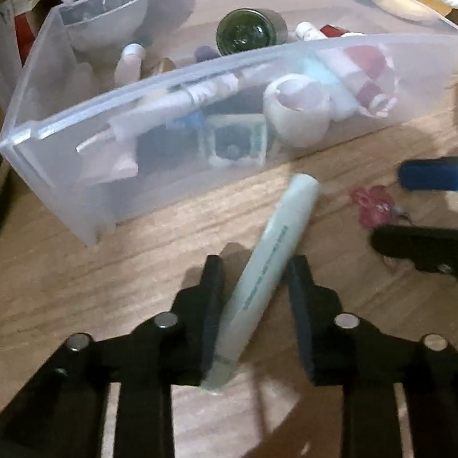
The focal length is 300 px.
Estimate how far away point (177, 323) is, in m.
0.077
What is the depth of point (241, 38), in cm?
17.3
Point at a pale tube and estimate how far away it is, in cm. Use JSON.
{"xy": [282, 232], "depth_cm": 12.5}
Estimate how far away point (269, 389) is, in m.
0.099
